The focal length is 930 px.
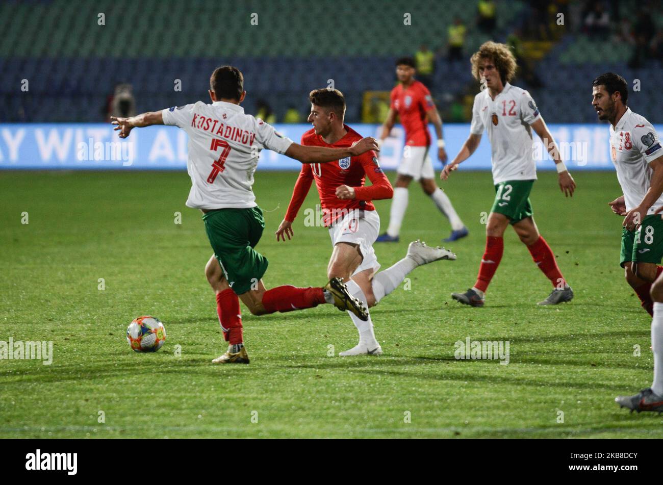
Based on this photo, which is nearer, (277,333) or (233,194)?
(233,194)

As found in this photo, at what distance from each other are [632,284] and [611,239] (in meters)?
6.39

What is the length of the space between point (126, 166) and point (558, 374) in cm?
1888

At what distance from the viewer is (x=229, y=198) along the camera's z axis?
18.4 ft

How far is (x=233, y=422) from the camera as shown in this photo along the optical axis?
445 cm

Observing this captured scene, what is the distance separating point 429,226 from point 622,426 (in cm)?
932

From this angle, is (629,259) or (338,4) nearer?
(629,259)

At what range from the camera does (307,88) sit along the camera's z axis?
89.0 feet

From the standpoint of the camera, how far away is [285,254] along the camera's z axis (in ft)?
36.4

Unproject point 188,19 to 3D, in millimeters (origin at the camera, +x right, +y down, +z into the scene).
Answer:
(-4676, -7327, 30438)

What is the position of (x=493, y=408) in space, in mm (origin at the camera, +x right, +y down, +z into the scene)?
(816, 836, 4664)

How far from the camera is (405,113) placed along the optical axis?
39.8 ft

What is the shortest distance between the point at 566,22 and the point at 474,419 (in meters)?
26.0

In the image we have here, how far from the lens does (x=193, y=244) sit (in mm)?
12023

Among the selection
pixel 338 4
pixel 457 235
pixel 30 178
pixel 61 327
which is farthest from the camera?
pixel 338 4

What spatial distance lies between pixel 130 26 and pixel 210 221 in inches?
1031

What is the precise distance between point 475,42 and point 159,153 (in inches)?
442

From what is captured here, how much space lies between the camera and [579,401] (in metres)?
4.82

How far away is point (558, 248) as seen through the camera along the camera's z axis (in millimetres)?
11406

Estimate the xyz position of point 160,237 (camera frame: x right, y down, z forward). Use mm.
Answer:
(-2306, -62, 12508)

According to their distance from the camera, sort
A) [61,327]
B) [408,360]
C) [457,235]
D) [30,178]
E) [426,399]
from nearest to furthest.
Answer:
[426,399]
[408,360]
[61,327]
[457,235]
[30,178]

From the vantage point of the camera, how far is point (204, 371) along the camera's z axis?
5508 millimetres
